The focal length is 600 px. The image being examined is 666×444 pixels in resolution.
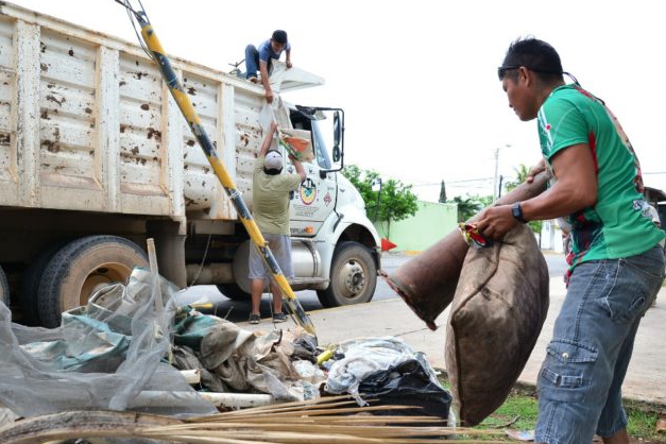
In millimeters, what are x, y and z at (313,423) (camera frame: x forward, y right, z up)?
(1234, -39, -413)

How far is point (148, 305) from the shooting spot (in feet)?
7.30

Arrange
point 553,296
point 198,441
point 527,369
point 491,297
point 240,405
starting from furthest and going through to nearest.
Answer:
point 553,296 → point 527,369 → point 240,405 → point 491,297 → point 198,441

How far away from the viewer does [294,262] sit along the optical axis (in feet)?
24.3

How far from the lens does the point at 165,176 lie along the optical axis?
590cm

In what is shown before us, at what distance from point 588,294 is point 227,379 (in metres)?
1.44

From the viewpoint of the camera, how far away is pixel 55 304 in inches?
197

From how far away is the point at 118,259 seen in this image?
5392mm

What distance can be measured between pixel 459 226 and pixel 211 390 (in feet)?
3.92

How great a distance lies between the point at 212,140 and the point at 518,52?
4763 millimetres

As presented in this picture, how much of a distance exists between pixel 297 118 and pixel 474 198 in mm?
44582

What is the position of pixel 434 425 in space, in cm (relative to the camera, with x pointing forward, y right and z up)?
(237, 40, -80)

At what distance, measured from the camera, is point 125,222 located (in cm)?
587

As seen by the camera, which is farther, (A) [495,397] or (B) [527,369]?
(B) [527,369]

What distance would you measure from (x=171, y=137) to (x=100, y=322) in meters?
3.91

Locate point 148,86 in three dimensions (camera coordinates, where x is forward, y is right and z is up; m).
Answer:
(5.81, -1.77, 1.30)

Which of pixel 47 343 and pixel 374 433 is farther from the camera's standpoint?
pixel 47 343

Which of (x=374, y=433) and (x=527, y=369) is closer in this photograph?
(x=374, y=433)

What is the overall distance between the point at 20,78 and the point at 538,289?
4411mm

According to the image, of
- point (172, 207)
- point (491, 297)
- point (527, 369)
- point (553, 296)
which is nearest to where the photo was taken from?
point (491, 297)

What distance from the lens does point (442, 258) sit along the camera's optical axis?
226 cm

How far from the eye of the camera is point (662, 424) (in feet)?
10.9

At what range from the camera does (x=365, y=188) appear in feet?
97.5
